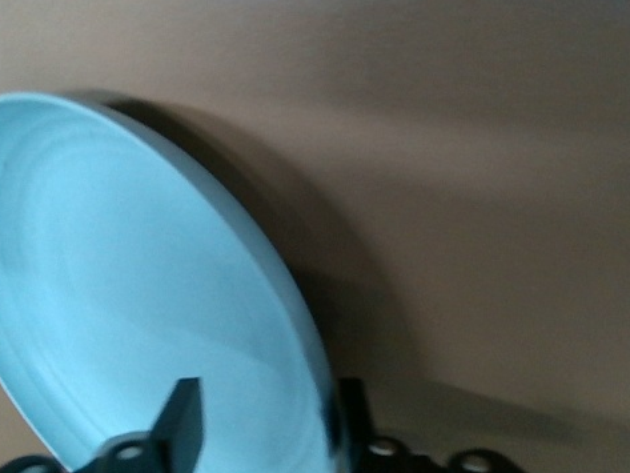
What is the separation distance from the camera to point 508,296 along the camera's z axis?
0.426 ft

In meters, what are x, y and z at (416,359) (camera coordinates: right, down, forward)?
(0.029, 0.035, 0.151)

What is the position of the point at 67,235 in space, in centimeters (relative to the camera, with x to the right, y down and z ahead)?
(-9.6, -0.1, 19.7)

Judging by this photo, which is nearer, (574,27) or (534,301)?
(574,27)

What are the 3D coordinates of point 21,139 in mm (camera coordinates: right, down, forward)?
(-103, -34, 176)

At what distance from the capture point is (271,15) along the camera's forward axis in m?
0.130

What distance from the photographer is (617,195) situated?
0.356 feet

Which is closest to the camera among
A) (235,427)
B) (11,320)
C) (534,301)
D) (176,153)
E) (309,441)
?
(534,301)

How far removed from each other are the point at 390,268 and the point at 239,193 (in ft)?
0.170

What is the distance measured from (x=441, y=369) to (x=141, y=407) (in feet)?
0.446

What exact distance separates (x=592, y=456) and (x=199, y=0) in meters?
0.160

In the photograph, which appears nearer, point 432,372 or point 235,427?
point 432,372

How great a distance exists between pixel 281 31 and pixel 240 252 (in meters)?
0.064

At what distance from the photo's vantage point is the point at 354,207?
0.141 metres

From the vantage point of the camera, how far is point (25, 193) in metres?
0.195

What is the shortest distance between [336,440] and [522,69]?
0.105 metres

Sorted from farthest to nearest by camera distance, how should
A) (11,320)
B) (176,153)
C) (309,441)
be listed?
(11,320) > (309,441) > (176,153)

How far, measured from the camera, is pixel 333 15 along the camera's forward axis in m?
0.122

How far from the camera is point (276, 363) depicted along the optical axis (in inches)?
6.59

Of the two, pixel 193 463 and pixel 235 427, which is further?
pixel 235 427

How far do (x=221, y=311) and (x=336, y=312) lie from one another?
3.9cm

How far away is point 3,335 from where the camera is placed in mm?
234

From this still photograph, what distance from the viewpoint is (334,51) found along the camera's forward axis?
125mm
